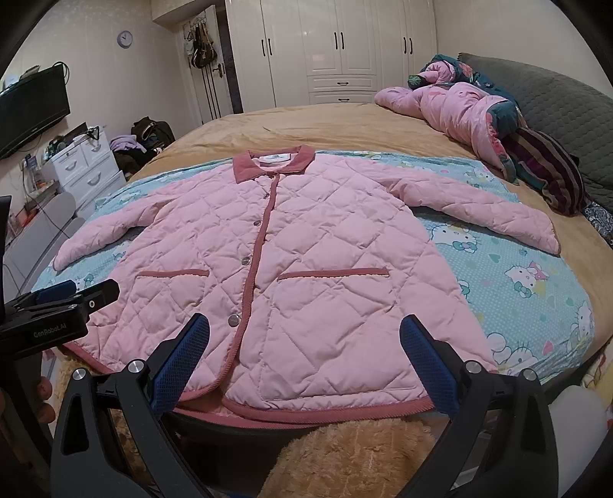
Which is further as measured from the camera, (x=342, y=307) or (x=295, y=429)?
(x=342, y=307)

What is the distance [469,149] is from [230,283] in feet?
3.163

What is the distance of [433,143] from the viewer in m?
0.721

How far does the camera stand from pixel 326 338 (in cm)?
20.2

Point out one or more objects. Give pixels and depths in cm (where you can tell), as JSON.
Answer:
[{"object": "fuzzy tan cloth", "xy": [345, 460]}, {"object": "blue cartoon-print sheet", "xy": [517, 276]}, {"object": "pink quilted jacket", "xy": [291, 261], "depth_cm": 29.0}, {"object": "TV", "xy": [31, 111]}, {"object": "grey headboard", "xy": [556, 107]}]

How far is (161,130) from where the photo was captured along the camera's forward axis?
183.2 cm

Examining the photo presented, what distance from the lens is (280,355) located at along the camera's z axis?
0.193 m

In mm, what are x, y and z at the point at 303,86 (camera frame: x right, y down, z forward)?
(-16, -1844, 2143)

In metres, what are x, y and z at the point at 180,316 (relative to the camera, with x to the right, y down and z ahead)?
(-0.141, 0.073, 0.235)

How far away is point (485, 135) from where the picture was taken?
531 mm

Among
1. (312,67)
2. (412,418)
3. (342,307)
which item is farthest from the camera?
(312,67)

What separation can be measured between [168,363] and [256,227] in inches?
11.97

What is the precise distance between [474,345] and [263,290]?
9.02 inches

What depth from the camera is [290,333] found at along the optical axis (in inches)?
8.28

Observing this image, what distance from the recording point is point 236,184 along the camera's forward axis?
49.6 centimetres

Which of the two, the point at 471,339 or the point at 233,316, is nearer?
the point at 471,339

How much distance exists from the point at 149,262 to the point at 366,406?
0.346 m

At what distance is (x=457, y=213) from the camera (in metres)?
0.357
